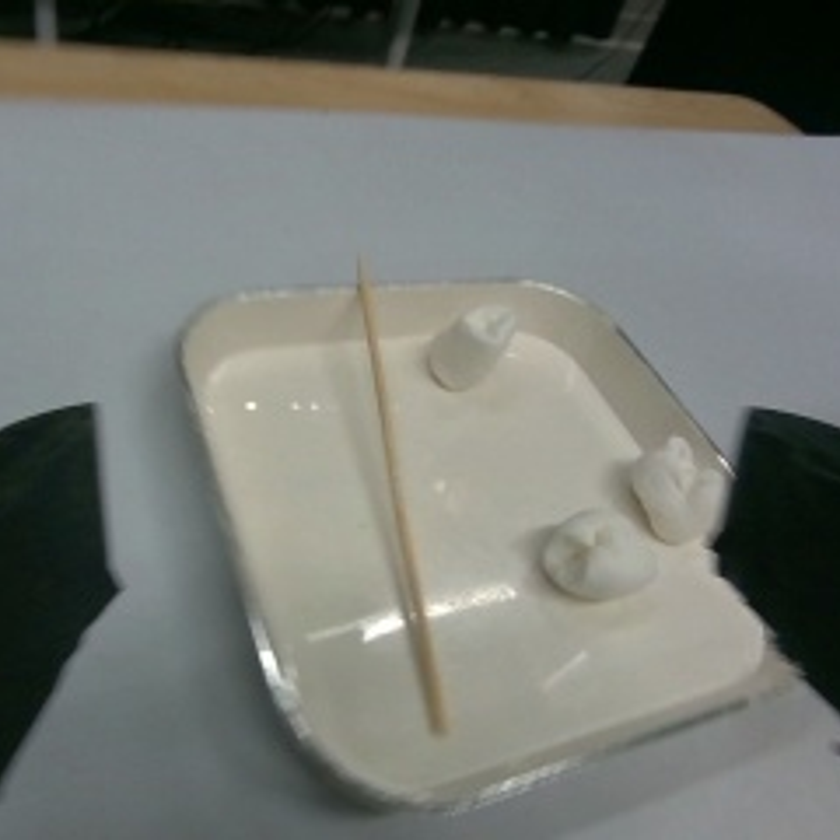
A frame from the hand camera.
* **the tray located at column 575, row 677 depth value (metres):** 0.186
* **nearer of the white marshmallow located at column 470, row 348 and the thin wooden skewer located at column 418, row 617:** thin wooden skewer
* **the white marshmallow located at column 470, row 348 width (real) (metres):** 0.020
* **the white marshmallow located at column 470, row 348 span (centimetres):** 3.1
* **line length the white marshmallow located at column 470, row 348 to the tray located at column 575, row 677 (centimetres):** 10.0
